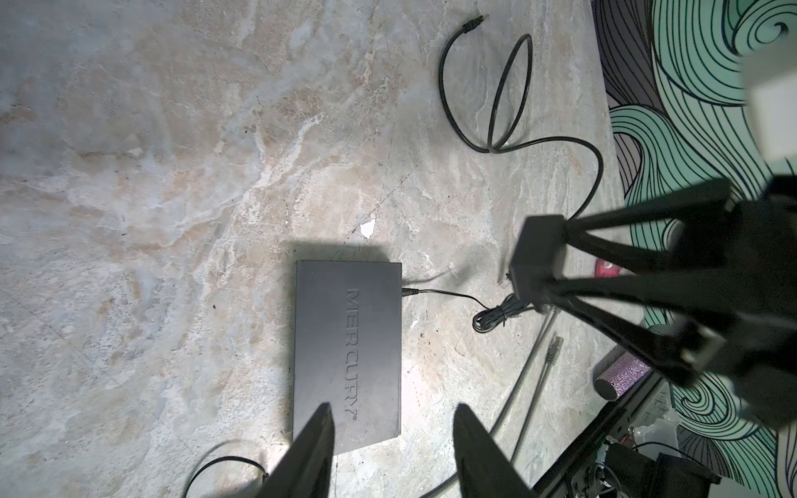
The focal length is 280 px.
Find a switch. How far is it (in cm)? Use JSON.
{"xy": [347, 353], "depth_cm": 25.3}
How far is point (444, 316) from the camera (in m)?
0.335
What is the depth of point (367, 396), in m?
0.261
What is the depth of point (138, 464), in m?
0.201
